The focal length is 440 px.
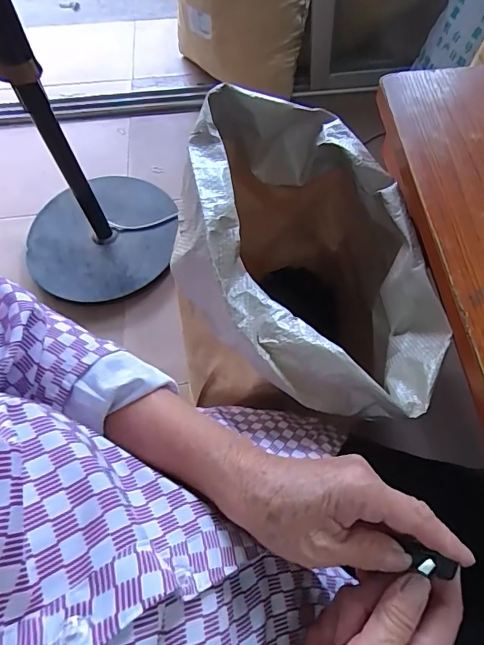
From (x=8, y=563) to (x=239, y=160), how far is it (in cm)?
49.9

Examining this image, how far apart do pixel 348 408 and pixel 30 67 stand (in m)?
0.70

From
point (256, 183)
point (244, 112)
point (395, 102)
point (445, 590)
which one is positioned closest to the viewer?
point (445, 590)

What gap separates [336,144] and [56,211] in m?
0.81

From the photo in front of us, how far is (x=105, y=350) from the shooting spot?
13.71 inches

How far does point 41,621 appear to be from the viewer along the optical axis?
0.21 metres

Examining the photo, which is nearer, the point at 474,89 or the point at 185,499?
the point at 185,499

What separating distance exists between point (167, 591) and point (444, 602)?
164mm

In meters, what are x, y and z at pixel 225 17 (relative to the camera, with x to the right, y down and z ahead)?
(-0.037, -0.781, 1.067)

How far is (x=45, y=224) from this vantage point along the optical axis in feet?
3.70

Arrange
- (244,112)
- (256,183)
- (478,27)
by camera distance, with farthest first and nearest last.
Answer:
(478,27)
(256,183)
(244,112)

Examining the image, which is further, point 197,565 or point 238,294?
point 238,294

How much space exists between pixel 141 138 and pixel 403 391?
111.3 cm

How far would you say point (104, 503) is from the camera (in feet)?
0.81

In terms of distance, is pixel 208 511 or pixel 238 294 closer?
pixel 208 511

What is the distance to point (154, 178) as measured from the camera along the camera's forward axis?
122.5 cm

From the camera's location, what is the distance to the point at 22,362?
328 mm

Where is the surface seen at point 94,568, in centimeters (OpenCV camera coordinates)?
(-6.4, 11.0, 22.8)

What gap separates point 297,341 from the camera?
43.3 centimetres

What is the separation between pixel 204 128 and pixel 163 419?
0.32 m

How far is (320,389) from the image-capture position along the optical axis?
437 millimetres

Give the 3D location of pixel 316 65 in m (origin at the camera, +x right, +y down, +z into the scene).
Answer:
(0.214, -0.730, 1.155)

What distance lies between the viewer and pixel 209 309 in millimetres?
451
